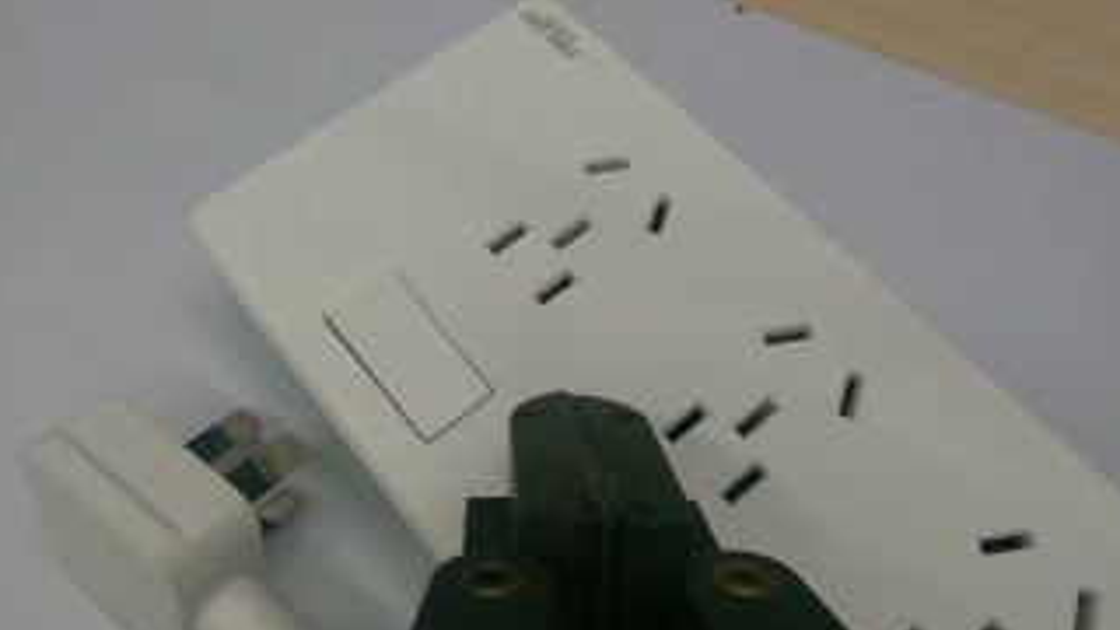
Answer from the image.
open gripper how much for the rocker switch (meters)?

0.014

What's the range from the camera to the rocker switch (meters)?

0.124

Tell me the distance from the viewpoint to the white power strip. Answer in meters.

0.125

